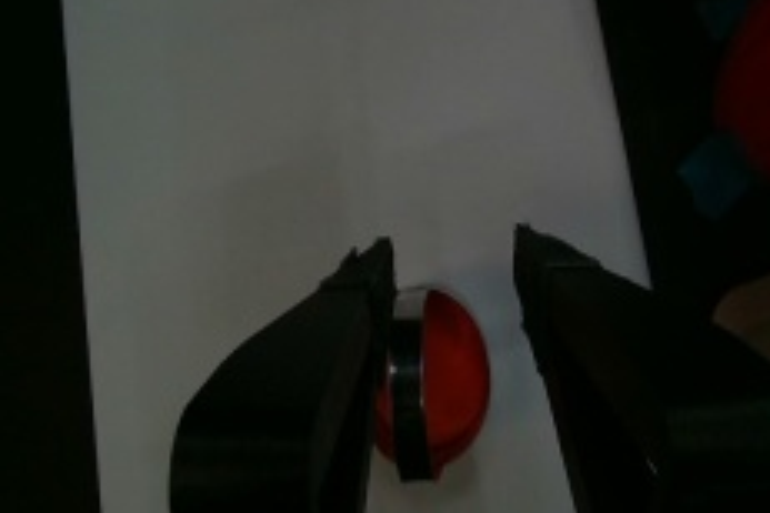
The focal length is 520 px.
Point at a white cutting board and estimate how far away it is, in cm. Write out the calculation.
Location: (308, 21)
Endpoints: (82, 200), (620, 158)
Apparent size = √((620 - 82)² + (200 - 158)²) = 540 px
Real size ≈ 26.3 cm
Depth = focal length · real size / apparent size = 520 · 26.3 / 540 = 25.3 cm
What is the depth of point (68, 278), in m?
0.259
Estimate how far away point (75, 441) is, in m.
0.251
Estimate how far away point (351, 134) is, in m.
0.248
